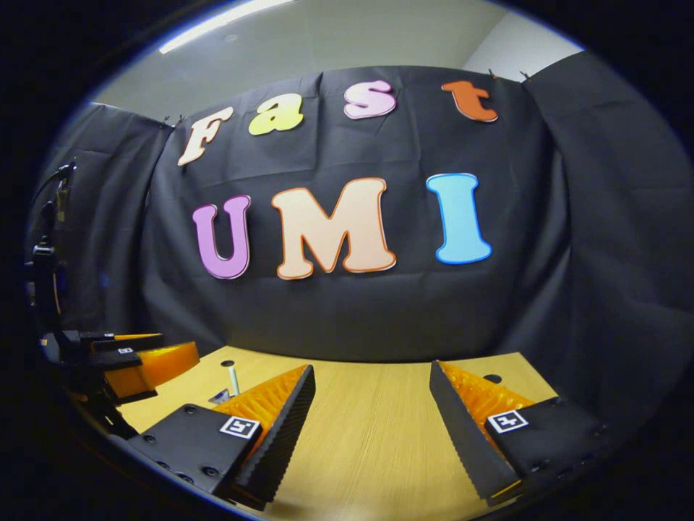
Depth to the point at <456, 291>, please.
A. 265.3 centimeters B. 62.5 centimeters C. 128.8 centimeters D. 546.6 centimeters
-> B
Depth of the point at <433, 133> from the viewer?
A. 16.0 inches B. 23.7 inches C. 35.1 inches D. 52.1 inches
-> B
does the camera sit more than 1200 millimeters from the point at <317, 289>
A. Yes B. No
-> B
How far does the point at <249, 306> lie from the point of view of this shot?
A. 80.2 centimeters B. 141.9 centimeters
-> A
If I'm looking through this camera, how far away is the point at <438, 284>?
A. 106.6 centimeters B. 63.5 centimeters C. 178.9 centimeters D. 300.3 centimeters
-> B
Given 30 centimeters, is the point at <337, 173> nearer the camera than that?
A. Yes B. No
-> B
